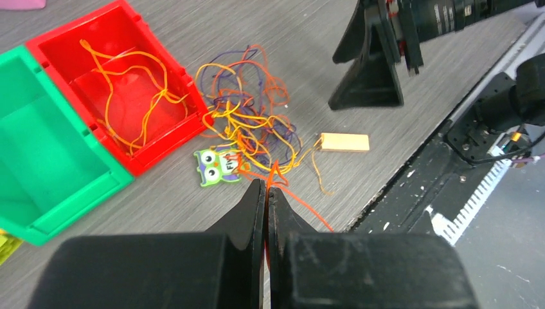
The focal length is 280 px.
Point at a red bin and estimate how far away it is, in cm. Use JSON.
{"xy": [116, 32], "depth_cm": 34.8}
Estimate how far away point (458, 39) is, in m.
0.52
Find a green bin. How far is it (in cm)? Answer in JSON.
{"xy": [61, 174], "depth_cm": 34.5}
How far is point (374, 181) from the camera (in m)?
0.42
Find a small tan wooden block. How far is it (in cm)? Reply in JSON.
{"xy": [337, 141], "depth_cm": 41.1}
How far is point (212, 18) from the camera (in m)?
0.44
